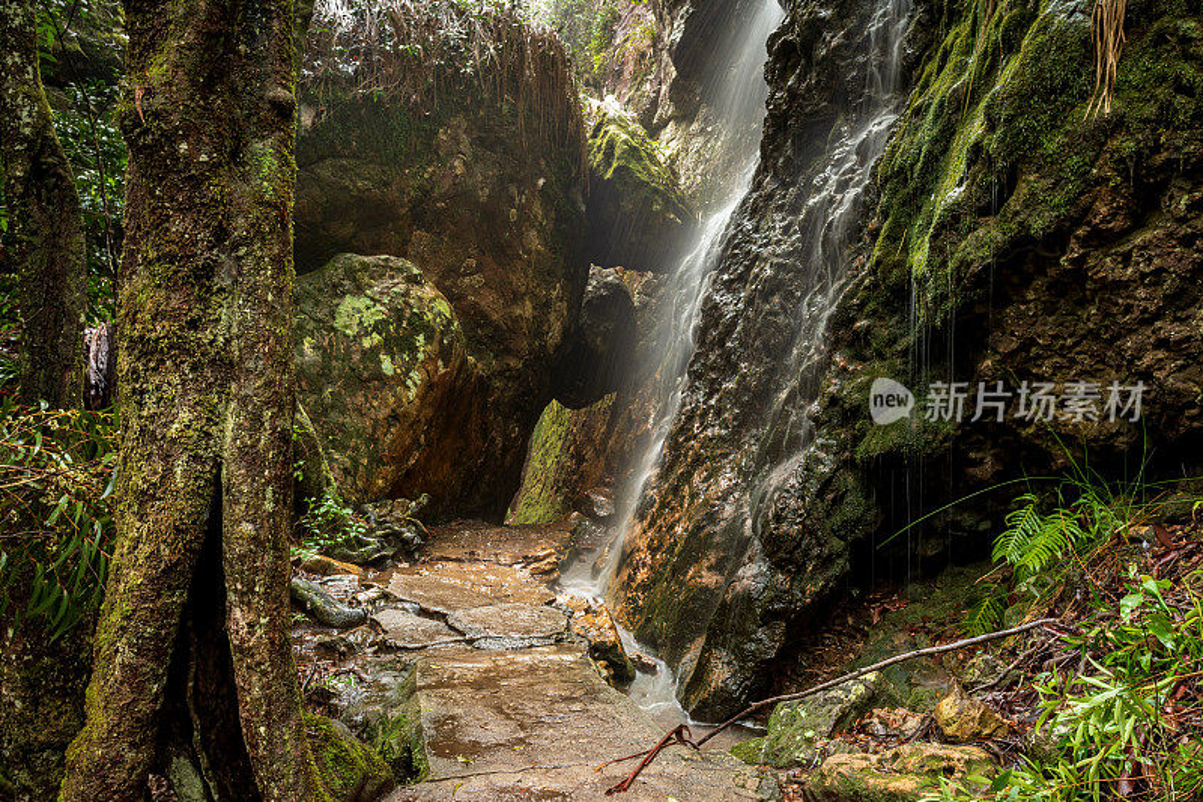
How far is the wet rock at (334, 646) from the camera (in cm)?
364.6
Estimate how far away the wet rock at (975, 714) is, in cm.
229.9
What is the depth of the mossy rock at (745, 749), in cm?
311.3
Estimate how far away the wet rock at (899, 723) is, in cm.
282.7
